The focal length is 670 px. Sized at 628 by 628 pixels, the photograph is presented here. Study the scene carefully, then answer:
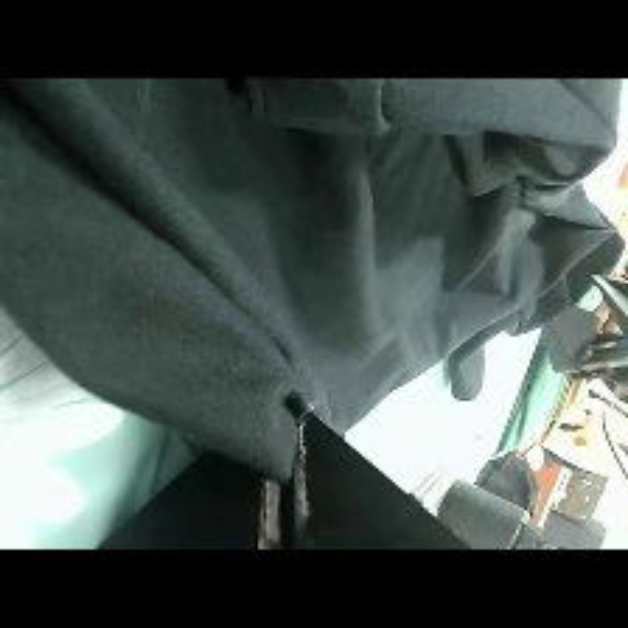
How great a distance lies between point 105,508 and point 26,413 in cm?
5.3

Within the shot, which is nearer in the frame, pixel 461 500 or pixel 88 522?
pixel 88 522

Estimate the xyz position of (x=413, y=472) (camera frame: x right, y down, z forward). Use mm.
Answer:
(95, 116, 528)

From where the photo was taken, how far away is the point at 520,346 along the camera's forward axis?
2.470ft

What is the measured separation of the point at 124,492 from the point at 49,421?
0.047 meters

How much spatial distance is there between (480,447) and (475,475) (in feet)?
0.202

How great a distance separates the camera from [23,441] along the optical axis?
15.9 centimetres

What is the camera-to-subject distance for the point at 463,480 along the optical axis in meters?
0.701

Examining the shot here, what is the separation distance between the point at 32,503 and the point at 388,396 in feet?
0.849

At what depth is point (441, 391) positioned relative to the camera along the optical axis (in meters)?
0.512

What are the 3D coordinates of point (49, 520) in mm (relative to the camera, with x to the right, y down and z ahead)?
(-64, 51, 177)

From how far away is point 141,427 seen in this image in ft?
0.649

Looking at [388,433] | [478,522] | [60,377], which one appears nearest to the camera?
[60,377]

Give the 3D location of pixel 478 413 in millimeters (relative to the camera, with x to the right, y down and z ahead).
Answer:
(188, 90, 682)

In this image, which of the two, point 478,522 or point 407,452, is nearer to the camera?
point 407,452

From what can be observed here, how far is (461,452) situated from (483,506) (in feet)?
0.224

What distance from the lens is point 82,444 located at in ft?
0.584

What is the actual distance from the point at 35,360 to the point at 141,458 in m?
0.061

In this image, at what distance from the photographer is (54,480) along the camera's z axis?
173mm

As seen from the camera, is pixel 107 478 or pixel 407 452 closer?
pixel 107 478

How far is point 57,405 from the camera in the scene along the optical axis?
165 mm

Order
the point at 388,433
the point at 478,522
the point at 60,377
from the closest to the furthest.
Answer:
the point at 60,377, the point at 388,433, the point at 478,522

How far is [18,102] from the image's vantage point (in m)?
0.131
